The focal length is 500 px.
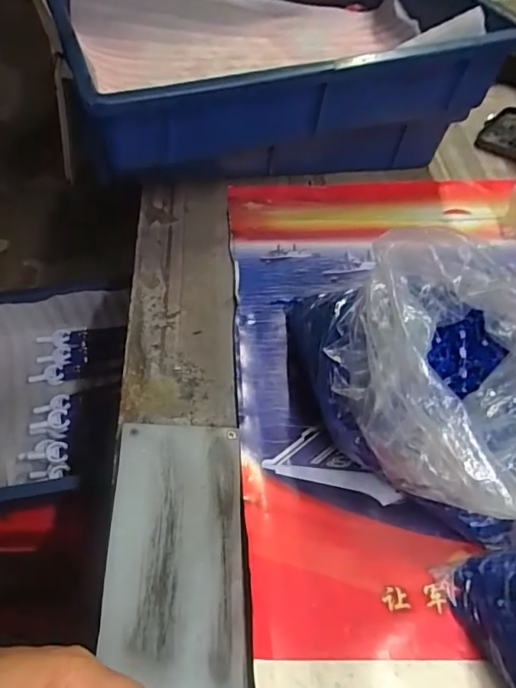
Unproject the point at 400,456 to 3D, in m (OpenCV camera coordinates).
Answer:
(0.092, 0.080, 0.344)

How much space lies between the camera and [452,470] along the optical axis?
12.38 inches

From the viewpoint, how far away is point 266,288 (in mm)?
514

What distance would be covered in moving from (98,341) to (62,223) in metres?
1.14

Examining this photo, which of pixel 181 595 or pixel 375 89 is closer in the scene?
pixel 181 595

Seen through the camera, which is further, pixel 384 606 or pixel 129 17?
pixel 129 17

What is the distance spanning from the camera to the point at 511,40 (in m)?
0.53

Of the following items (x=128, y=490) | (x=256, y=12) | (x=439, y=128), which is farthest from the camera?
(x=256, y=12)

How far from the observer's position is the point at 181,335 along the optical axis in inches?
18.36

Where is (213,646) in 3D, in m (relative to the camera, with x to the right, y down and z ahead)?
(-0.029, 0.192, 0.291)

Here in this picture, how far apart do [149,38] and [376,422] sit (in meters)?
0.55

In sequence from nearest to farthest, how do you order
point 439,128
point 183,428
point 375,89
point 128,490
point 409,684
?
point 409,684 < point 128,490 < point 183,428 < point 375,89 < point 439,128

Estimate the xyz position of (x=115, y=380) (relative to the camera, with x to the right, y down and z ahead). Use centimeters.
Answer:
(-18.8, 5.2, 62.6)

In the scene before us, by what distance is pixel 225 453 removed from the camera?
1.247ft

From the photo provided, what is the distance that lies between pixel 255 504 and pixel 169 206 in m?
0.37

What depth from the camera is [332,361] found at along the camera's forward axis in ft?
1.29

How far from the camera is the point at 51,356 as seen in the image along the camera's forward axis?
2.067 ft

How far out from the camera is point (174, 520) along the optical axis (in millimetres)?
341

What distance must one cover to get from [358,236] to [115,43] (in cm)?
36.9

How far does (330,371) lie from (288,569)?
148 millimetres

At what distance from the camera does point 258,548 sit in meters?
0.34

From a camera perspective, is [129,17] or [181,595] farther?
[129,17]

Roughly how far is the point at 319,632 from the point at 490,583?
0.11m
